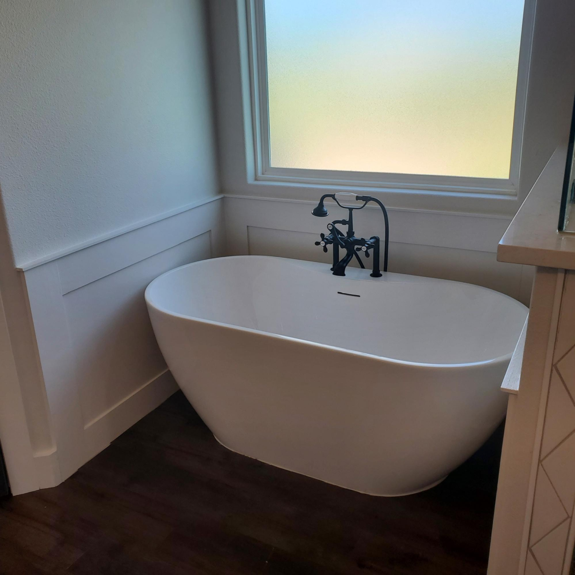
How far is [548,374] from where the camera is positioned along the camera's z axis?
95 centimetres

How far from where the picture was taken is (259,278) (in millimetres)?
2482

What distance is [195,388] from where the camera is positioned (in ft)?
6.43

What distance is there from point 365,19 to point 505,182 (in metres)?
0.89

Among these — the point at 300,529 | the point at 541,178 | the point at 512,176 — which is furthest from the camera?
the point at 512,176

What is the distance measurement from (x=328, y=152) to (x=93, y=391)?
1452mm

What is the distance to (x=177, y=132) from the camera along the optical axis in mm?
2311

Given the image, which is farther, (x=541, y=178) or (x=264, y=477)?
(x=264, y=477)

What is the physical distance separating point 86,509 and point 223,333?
2.50 ft

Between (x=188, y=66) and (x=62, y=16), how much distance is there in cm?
68

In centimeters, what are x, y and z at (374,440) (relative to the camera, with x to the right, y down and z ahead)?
(28, 48, 169)

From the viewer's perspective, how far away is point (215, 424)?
2.03 metres

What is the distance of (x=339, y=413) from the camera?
1.69 metres

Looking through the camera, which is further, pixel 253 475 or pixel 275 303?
pixel 275 303

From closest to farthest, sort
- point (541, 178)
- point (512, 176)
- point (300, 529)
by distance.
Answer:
point (541, 178)
point (300, 529)
point (512, 176)

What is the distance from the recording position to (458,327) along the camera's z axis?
209 cm

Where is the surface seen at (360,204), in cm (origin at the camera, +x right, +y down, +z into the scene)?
(32, -36, 233)

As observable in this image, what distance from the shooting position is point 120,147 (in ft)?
6.60

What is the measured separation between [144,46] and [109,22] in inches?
7.5

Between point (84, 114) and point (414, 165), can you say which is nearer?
point (84, 114)

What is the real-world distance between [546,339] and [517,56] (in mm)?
1491

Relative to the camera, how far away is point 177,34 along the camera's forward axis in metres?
2.23

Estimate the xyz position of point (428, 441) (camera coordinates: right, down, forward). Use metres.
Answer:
(0.43, 0.47, 1.62)
